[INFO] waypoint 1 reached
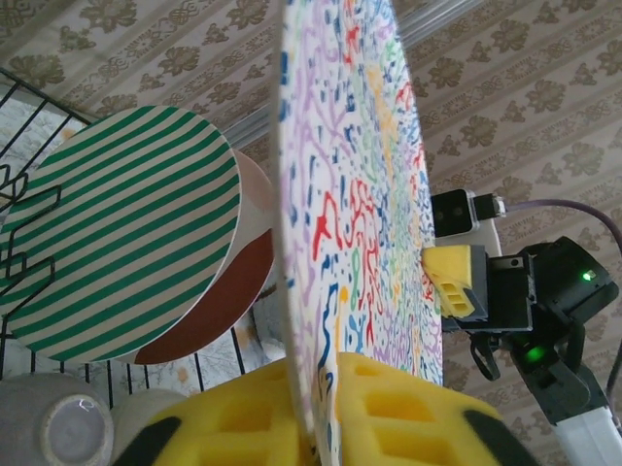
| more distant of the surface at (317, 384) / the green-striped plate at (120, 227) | green-striped plate at (120, 227) |
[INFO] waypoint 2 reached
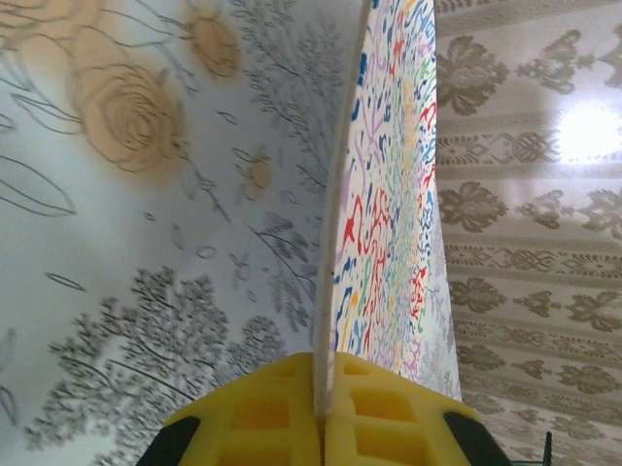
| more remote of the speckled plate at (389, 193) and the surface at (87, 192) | speckled plate at (389, 193) |
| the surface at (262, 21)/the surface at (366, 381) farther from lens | surface at (262, 21) |
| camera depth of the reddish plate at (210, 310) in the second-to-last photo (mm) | 355 |
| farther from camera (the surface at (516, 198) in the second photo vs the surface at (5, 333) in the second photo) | surface at (516, 198) in the second photo |
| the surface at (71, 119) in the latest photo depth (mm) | 84 |
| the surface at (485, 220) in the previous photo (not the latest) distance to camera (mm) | 344 |
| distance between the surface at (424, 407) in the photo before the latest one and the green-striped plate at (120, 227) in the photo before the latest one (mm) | 331 |
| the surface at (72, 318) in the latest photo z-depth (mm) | 87 |
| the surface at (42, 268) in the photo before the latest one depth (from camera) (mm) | 334 |
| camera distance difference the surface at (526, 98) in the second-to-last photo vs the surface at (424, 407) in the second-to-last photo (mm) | 672 |
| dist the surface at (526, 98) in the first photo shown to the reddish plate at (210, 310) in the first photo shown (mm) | 730 |
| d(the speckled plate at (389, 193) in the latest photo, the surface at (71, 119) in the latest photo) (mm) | 105 |
